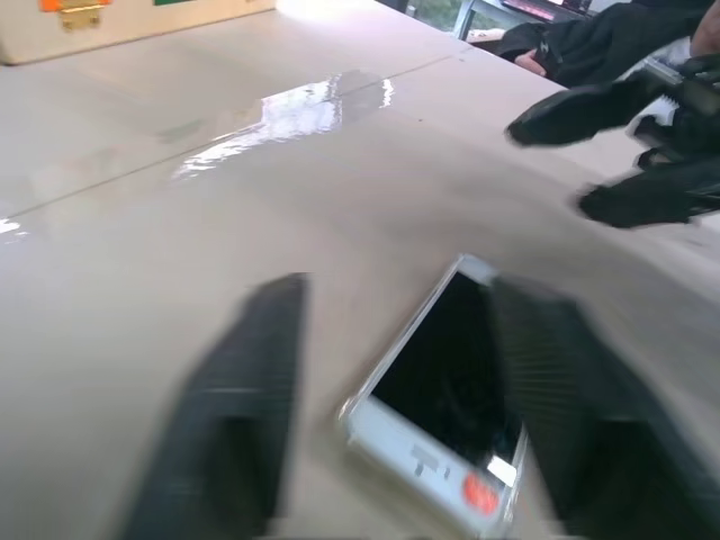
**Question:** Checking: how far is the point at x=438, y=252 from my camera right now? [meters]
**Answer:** 0.222 m.

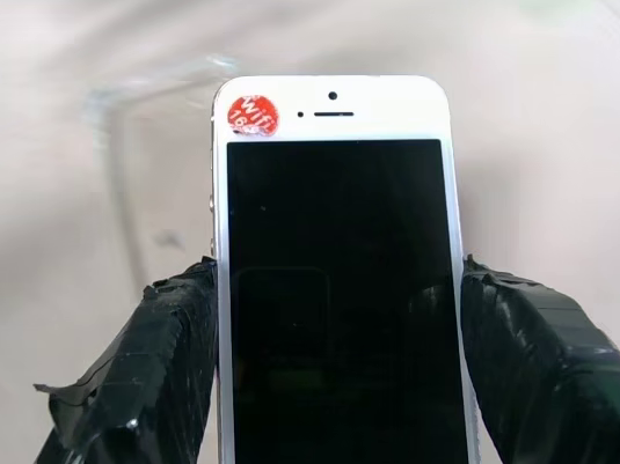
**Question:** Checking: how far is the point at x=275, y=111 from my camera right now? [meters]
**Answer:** 0.112 m.

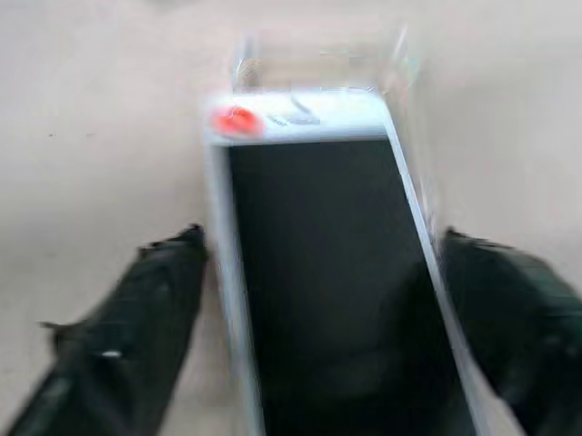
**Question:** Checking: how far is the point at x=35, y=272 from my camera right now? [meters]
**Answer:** 0.098 m.

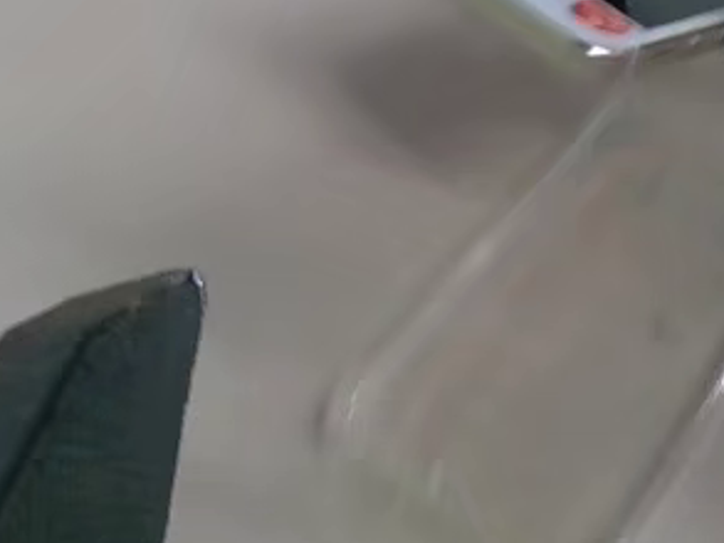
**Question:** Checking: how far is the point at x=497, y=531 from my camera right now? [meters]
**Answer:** 0.162 m.

